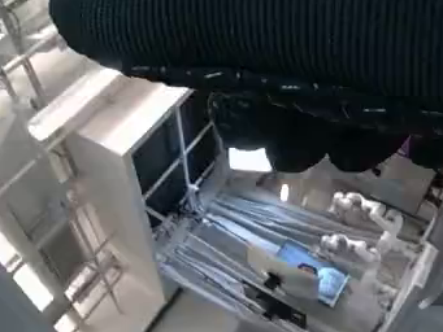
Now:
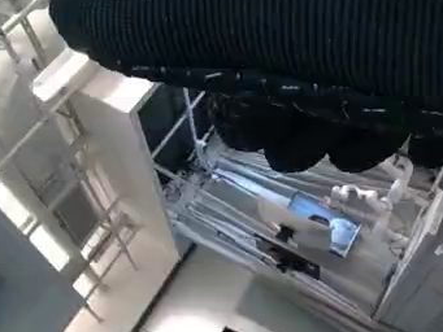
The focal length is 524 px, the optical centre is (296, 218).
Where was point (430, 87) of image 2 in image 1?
on the gripper
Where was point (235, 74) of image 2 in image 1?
on the gripper
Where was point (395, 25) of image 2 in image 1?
on the gripper
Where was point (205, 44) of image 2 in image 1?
on the gripper
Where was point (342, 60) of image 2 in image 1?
on the gripper
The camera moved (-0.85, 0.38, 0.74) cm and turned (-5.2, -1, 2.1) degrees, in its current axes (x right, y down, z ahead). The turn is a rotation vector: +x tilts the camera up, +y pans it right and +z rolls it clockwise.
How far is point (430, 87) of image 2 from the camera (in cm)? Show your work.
In image 1: it moves with the camera, so can't triangulate
Estimated depth ≈ 7.0 cm
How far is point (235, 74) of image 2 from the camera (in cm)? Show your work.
In image 1: it moves with the camera, so can't triangulate
Estimated depth ≈ 8.2 cm
